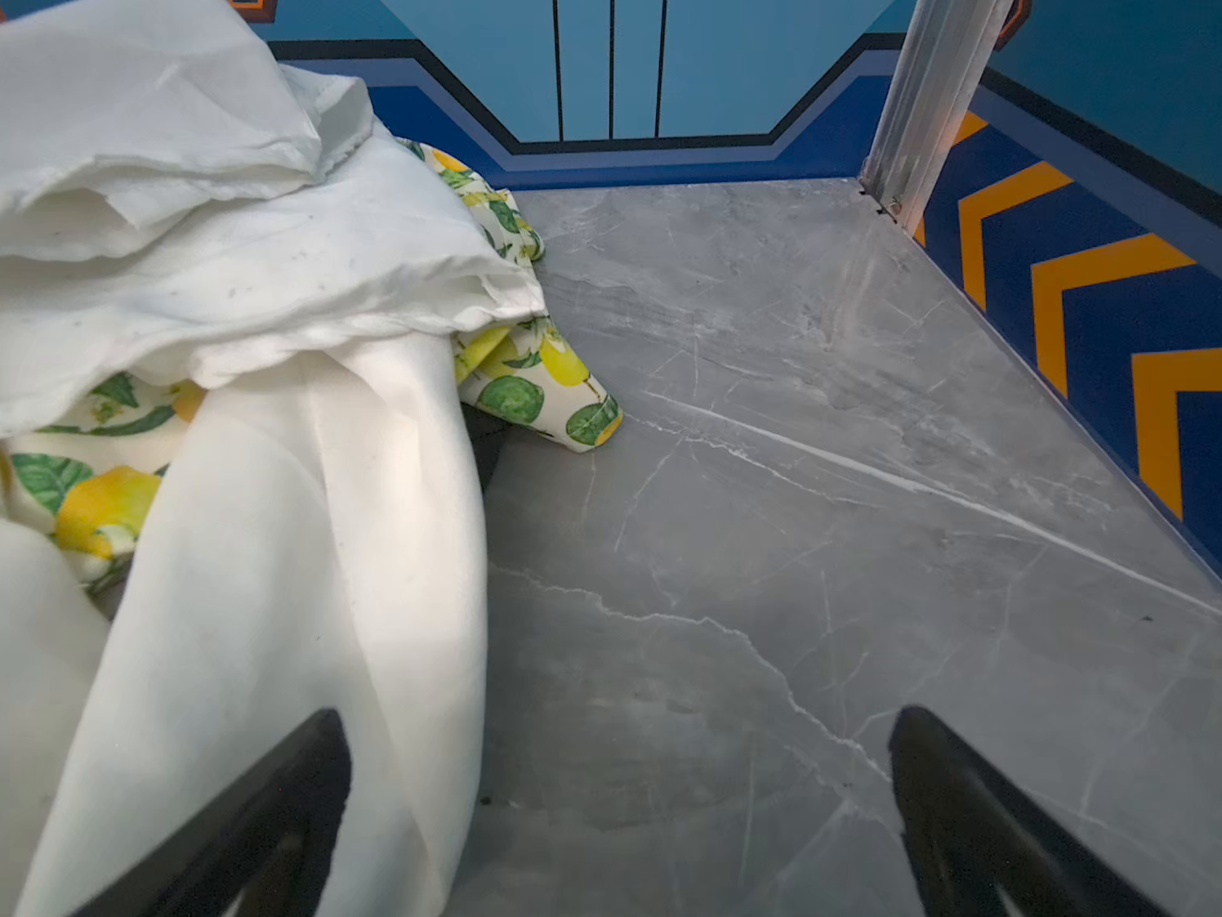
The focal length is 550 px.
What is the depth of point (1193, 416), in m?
0.269
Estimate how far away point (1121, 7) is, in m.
0.287
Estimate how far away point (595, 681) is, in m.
0.176
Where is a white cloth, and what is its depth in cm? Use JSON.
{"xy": [51, 131], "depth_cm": 13.4}
